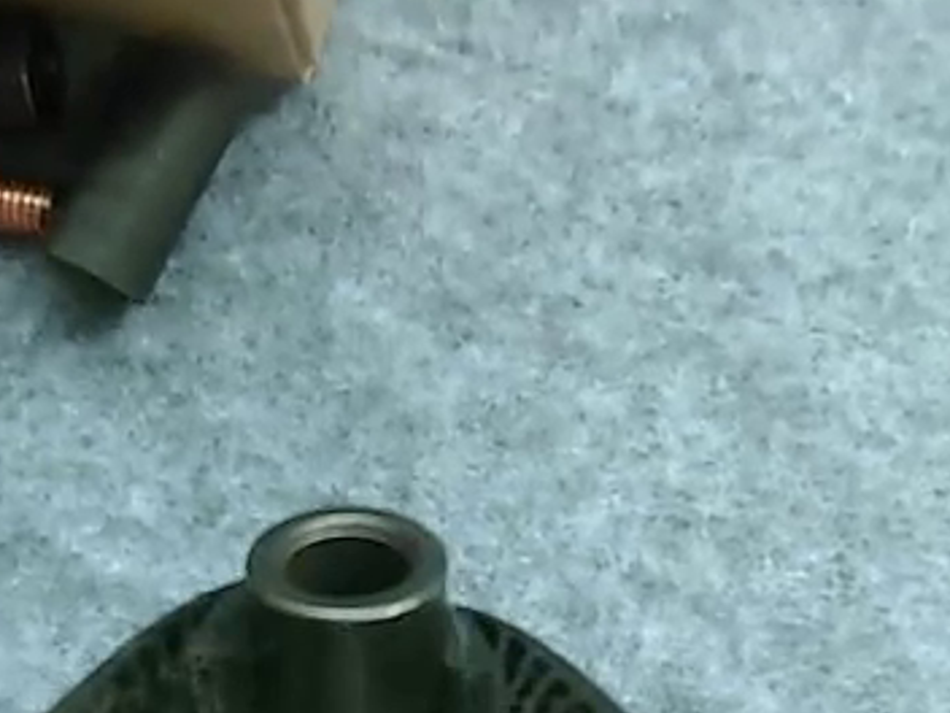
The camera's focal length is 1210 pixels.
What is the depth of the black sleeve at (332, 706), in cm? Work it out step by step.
True size: about 1.9 cm
Edges: (251, 711), (456, 699)
Size in pixels = sqrt((456 - 251)^2 + (711 - 699)^2) = 205 px
Depth = focal length * true size / size in pixels = 1210 * 1.9 / 205 = 11.2 cm
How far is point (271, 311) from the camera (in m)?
0.187
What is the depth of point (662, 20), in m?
0.190
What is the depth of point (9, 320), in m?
0.188
